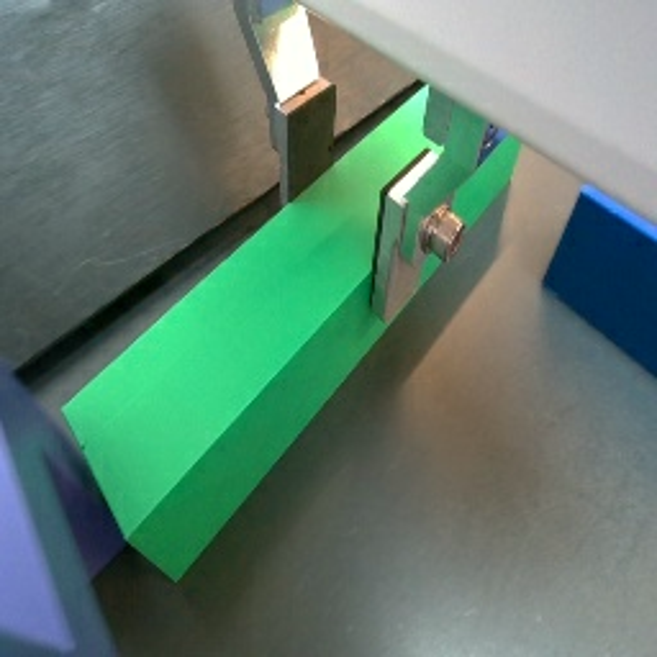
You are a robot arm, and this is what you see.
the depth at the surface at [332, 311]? 137 millimetres
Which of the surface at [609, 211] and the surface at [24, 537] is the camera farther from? the surface at [609, 211]
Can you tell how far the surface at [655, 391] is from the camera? 145 millimetres
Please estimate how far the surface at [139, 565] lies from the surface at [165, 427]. 36 millimetres
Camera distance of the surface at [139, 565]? 125 millimetres
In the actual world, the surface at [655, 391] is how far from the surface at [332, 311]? 120 millimetres
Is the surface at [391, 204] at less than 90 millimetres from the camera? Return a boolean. false
